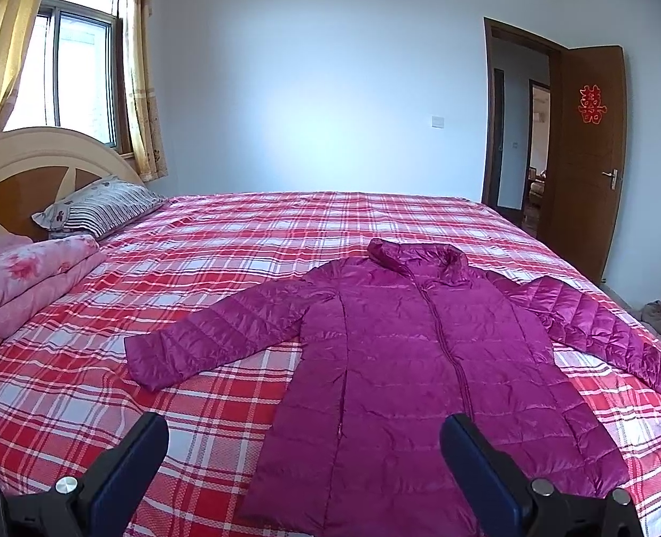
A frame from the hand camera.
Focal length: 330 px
Q1. Next, the distance between the red plaid bed located at <86, 380> and the magenta quilted hooded jacket located at <412, 374>. [millimeters] Answer in JSON.
A1. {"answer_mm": 453}

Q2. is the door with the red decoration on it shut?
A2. no, it's open

Q3. Which of the red plaid bed located at <86, 380> and the striped pillow located at <101, 209> is at the greater distance from the camera? Answer in JSON.
A3. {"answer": "striped pillow"}

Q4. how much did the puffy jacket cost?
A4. i can't tell the jacket's price from a photo.

Q5. The spot at pixel <549, 287> further away than the magenta quilted hooded jacket located at <412, 374>? Answer in JSON.
A5. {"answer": true}

Q6. depth of the spot at pixel <321, 362>
[millimeters] Answer in JSON.
A6. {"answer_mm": 417}

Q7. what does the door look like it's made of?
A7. wood, by the look of it

